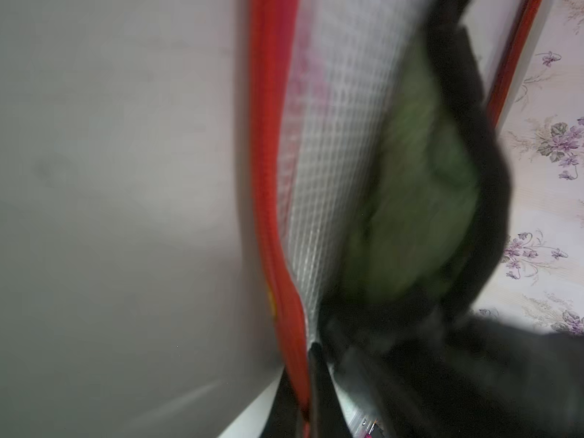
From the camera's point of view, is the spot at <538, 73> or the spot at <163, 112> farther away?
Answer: the spot at <538, 73>
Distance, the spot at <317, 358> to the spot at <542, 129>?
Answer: about 685mm
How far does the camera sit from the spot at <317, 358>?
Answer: about 82mm
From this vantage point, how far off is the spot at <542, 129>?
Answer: about 474mm
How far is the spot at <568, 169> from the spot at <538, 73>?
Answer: about 193mm
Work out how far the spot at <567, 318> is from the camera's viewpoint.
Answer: about 519mm
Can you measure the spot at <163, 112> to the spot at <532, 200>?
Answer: about 735mm
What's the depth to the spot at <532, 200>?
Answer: about 512mm
